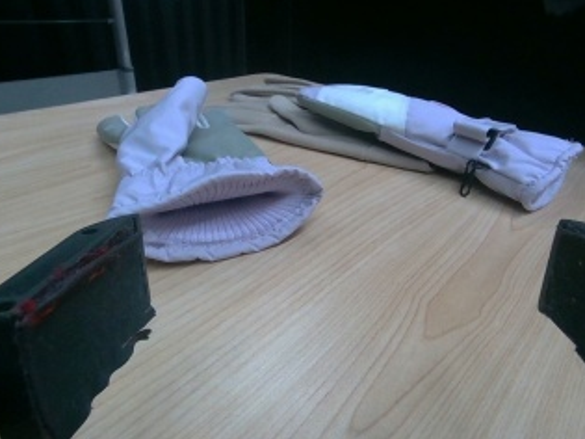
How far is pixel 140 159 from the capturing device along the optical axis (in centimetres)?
26.5

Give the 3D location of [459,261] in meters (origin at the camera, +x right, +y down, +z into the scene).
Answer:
(0.097, 0.024, 0.229)

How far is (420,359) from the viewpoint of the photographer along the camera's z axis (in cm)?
16.7

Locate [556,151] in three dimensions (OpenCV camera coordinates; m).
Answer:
(0.192, -0.050, 0.285)

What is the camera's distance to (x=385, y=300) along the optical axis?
0.650 ft

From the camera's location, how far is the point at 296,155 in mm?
362

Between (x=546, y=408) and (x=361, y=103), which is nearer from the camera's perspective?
(x=546, y=408)

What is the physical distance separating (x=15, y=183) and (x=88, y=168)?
0.049 meters

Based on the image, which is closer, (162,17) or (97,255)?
(97,255)

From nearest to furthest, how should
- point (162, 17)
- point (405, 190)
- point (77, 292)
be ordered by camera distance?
point (77, 292) → point (405, 190) → point (162, 17)

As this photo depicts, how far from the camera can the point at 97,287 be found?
0.073 m

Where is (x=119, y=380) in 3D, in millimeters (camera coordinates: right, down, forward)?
(-65, 61, 155)

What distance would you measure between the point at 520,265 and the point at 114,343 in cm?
22.3

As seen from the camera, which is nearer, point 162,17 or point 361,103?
point 361,103

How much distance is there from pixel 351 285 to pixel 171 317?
0.089m

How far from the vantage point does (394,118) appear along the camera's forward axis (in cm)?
33.5

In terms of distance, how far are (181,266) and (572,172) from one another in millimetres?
345

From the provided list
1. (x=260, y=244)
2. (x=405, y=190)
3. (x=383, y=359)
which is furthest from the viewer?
(x=405, y=190)

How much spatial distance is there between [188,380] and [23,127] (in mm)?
363

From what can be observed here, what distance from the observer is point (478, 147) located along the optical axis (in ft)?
0.973

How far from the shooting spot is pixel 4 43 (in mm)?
1202

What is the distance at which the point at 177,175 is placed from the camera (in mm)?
236

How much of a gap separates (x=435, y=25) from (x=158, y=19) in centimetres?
96.1
